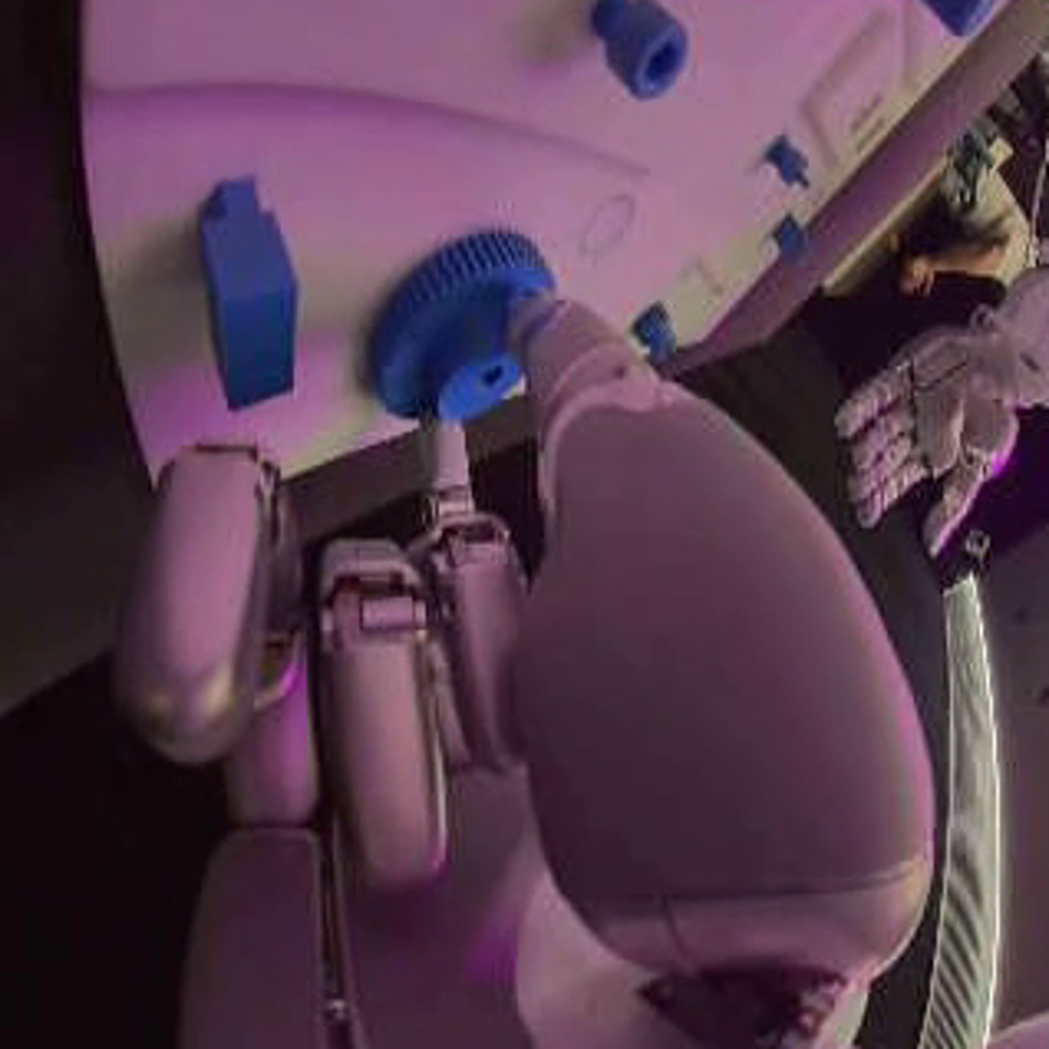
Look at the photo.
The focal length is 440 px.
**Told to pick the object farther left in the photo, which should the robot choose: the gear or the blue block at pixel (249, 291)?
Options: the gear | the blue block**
the blue block

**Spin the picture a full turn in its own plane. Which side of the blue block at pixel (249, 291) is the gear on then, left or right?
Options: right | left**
right

